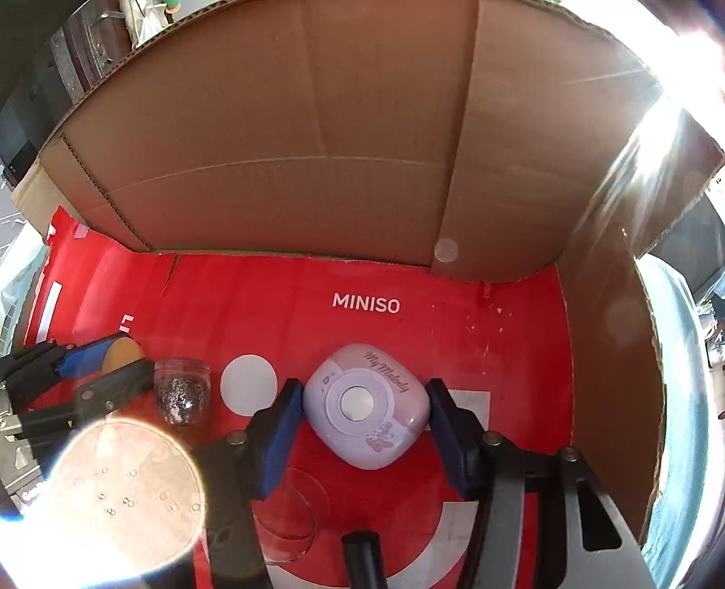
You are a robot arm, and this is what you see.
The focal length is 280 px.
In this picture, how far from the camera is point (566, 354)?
0.102 m
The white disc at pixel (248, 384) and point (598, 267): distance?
0.169 m
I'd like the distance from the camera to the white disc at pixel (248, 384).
0.128 m
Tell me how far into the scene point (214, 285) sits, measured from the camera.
0.152 m
